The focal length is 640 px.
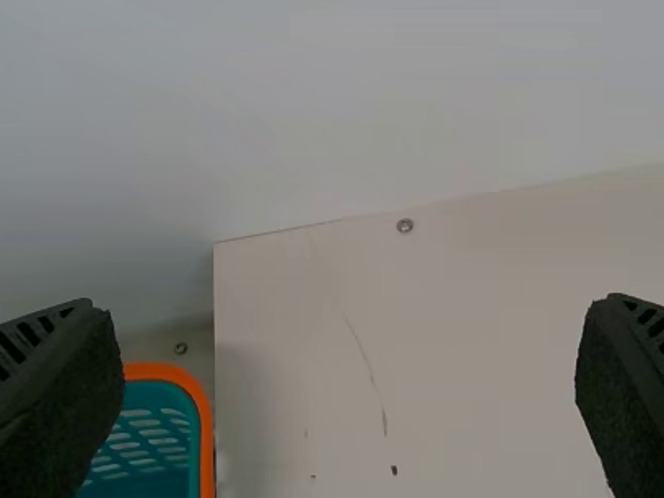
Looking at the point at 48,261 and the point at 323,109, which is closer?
the point at 323,109

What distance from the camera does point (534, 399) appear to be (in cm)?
44.9

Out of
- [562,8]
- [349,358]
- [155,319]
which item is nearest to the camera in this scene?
[562,8]

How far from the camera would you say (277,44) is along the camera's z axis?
41.3cm

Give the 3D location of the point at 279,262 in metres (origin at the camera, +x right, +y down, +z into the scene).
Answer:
(-0.044, 0.012, 0.555)

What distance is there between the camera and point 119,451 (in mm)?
564

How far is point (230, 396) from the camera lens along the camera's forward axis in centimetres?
49.7

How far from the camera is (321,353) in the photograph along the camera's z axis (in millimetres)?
502

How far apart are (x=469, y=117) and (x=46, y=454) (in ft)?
1.418

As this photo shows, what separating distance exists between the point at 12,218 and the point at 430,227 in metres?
0.338

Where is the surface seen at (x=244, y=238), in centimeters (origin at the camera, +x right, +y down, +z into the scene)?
(-7.6, -0.9, 57.5)

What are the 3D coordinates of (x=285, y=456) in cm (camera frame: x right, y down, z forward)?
(-3.3, 15.1, 46.3)

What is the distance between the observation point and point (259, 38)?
0.407 m

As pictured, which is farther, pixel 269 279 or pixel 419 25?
pixel 269 279

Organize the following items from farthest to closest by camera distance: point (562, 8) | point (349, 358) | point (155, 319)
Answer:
point (155, 319) > point (349, 358) > point (562, 8)

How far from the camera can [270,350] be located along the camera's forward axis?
0.511m

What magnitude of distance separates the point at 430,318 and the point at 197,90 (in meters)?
0.241

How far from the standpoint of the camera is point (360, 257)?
544 mm

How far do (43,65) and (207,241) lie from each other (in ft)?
0.678

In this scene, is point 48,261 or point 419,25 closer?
point 419,25

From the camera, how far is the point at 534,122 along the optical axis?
488mm

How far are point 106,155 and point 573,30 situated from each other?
0.343 m

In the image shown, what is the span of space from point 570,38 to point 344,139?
177 mm
